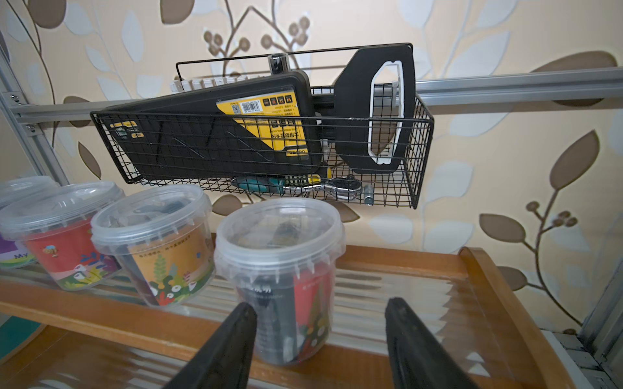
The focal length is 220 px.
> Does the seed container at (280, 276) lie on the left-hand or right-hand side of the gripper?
Left
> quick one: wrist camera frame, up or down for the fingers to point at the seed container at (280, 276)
Up
